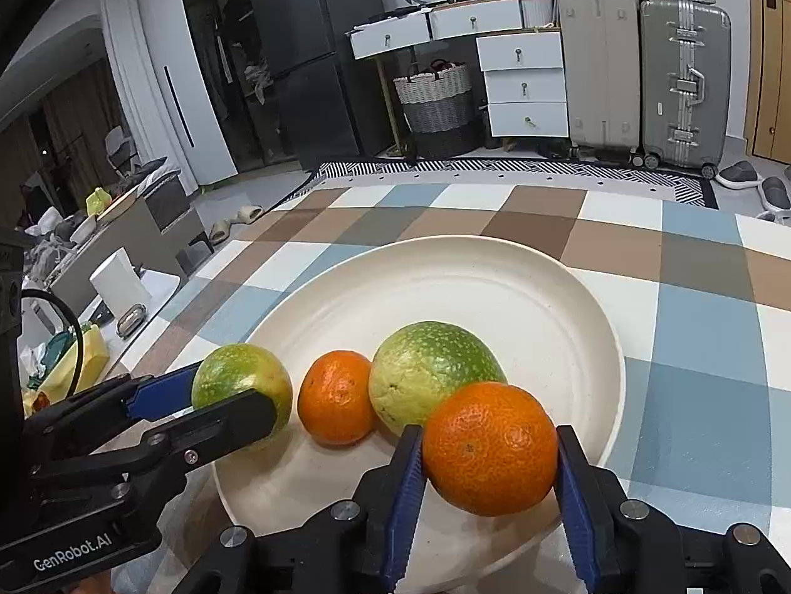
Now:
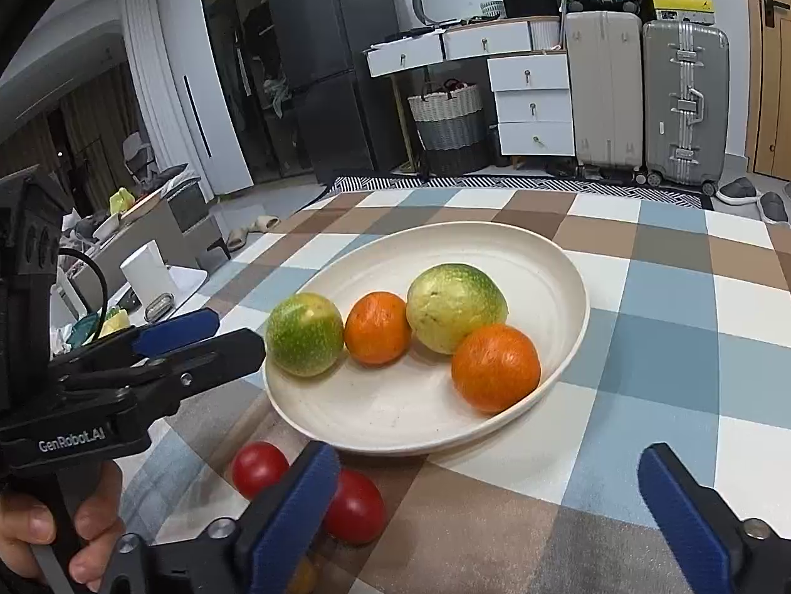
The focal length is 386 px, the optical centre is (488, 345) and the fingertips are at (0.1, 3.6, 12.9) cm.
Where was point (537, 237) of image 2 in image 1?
[543, 257]
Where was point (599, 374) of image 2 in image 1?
[633, 455]
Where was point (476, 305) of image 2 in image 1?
[458, 377]
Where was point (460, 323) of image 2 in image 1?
[439, 400]
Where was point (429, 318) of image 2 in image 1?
[399, 393]
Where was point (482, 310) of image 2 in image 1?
[468, 382]
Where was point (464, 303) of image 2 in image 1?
[443, 376]
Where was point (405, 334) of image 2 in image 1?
[372, 408]
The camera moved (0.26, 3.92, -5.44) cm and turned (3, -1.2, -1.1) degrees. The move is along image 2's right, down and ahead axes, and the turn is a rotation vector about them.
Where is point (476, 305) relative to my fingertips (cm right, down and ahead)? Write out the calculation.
In image 1: (458, 377)
Lens distortion: small
Without the rotation = (458, 377) rotated by (-3, 1.2, 1.1) degrees = (465, 397)
Shift in y = 397 - 305 = 92 px
Pixels from centre = 397 - 345 = 52 px
Depth = (focal length * move down - pixels from centre * move ahead) / shift = (386 * 3.92 - 52 * (-5.44)) / 92 = (1513.12 - (-282.88)) / 92 = 1796 / 92 = 19.5 cm
Right of the camera = (x - centre x) * depth / focal length = (476 - 488) * 19.5 / 386 = -0.6 cm
Down from the camera = (y - centre y) * depth / focal length = (305 - 345) * 19.5 / 386 = -2.0 cm
Offset = (right, down, depth) - fingertips = (-0.6, -2.0, 19.5) - (0.1, 3.6, 12.9) = (-0.7, -5.6, 6.6) cm
Would closing now pinch that exact spot? no
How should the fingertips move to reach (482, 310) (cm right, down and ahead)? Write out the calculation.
In image 1: (468, 382)
Lens distortion: small
Without the rotation = (468, 382) rotated by (-3, 1.2, 1.1) degrees = (475, 402)
Shift in y = 402 - 310 = 92 px
Pixels from centre = 402 - 345 = 57 px
Depth = (focal length * move down - pixels from centre * move ahead) / shift = (386 * 3.92 - 57 * (-5.44)) / 92 = (1513.12 - (-310.08)) / 92 = 1823.2 / 92 = 19.8 cm
Right of the camera = (x - centre x) * depth / focal length = (482 - 488) * 19.8 / 386 = -0.3 cm
Down from the camera = (y - centre y) * depth / focal length = (310 - 345) * 19.8 / 386 = -1.8 cm
Offset = (right, down, depth) - fingertips = (-0.3, -1.8, 19.8) - (0.1, 3.6, 12.9) = (-0.4, -5.4, 6.9) cm
Would closing now pinch that exact spot? no
